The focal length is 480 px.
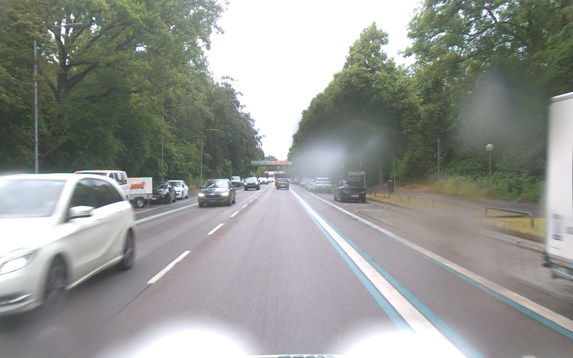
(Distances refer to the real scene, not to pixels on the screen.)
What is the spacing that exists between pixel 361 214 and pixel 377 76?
15.0 m

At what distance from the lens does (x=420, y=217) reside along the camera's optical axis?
19931mm

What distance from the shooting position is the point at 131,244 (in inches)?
317

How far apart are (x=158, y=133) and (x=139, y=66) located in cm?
1606

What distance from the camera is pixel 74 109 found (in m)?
29.5

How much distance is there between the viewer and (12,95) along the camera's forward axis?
1756cm

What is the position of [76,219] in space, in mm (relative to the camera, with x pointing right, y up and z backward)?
(-2781, -534, -6246)

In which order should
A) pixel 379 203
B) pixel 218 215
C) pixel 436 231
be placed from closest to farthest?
pixel 436 231, pixel 218 215, pixel 379 203

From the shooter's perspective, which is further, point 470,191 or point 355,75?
point 355,75

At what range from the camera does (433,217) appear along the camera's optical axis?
19085mm

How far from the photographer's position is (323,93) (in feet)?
214

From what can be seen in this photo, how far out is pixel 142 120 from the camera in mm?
39494

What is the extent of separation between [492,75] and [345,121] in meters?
13.8

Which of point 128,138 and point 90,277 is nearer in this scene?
point 90,277

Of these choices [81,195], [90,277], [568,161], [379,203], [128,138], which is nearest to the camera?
[568,161]

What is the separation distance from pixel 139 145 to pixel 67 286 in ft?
111

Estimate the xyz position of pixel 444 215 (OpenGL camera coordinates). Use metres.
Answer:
(5.84, -1.42, -18.37)

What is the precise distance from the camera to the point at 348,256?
9.72 meters

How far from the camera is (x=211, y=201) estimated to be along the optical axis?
26694 mm

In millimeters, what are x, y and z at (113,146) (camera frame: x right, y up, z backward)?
(-11199, 1748, -30363)

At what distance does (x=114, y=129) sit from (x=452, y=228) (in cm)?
2363

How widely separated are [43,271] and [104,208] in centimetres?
147

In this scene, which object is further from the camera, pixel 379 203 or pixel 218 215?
pixel 379 203
